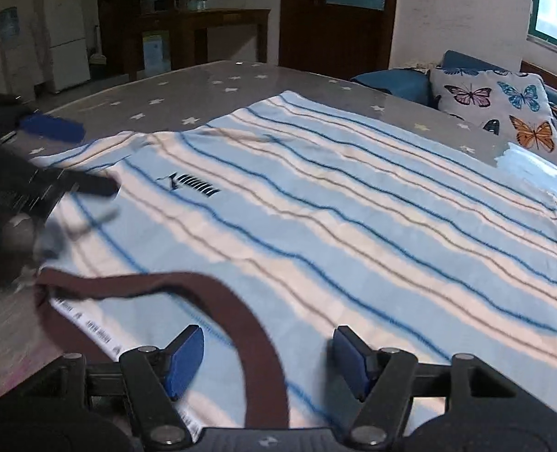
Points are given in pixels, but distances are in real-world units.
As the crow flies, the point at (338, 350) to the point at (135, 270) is 5 inches.
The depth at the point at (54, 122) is 9 inches.
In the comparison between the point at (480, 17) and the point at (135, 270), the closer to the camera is the point at (135, 270).
